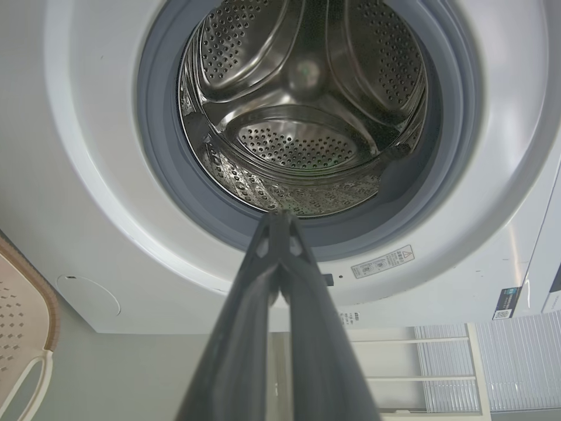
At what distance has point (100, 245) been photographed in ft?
1.302

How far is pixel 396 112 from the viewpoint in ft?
2.032

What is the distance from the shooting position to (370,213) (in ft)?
1.241

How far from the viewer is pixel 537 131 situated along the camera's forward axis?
0.256m

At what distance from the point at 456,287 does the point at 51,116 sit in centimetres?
50.9

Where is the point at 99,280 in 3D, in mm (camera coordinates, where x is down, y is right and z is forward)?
(108, -280, 445)

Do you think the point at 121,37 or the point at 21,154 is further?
the point at 21,154

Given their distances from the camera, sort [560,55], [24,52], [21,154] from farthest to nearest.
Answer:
[21,154]
[24,52]
[560,55]

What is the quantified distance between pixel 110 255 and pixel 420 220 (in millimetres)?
413

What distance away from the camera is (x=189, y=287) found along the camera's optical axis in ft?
1.396

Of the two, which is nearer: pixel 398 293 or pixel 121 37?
pixel 121 37

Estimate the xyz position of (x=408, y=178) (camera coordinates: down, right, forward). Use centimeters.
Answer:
(-3.8, 15.2, 33.9)

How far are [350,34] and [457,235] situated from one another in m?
0.436

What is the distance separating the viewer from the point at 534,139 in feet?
0.853

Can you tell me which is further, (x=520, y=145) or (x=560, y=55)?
(x=520, y=145)

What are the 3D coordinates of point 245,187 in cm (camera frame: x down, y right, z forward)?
(-5.4, -8.2, 67.6)

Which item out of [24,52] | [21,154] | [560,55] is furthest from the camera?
[21,154]

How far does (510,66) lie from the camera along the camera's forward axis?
0.772 feet

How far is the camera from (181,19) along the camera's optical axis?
248 millimetres

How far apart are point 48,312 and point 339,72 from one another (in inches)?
24.94

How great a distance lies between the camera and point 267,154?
731 millimetres

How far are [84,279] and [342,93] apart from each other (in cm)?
59.4

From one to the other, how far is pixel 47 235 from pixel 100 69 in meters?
0.258
